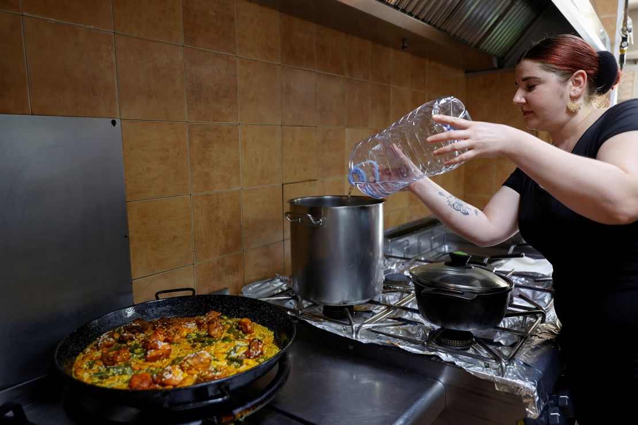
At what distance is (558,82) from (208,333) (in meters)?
1.06

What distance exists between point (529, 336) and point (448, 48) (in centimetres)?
156

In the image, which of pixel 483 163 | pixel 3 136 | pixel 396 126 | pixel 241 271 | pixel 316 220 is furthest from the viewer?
pixel 483 163

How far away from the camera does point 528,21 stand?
2.37 meters

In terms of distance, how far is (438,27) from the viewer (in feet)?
6.53

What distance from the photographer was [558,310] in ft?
3.80

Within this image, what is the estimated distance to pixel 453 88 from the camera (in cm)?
279

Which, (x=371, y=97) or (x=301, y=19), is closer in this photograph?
(x=301, y=19)

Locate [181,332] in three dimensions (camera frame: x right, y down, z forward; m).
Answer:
(-0.33, 0.28, 1.04)

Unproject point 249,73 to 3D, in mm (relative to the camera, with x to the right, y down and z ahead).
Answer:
(-235, -471, 1485)

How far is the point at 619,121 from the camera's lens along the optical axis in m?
0.97

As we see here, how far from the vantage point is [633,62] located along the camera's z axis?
341 cm

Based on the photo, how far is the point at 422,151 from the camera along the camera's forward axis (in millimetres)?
1319

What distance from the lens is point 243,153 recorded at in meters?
1.50

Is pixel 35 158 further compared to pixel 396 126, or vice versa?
pixel 396 126

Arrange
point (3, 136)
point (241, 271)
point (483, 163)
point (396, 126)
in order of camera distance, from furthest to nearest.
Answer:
point (483, 163)
point (396, 126)
point (241, 271)
point (3, 136)

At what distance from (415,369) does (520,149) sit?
1.88 ft

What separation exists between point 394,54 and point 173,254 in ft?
5.05

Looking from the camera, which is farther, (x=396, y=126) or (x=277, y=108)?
(x=396, y=126)

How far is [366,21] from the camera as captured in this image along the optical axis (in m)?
1.70

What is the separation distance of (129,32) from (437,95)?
195 cm

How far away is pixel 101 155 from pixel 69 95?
0.51 feet

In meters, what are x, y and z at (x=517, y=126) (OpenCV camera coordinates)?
(1.27, -0.55, 2.79)
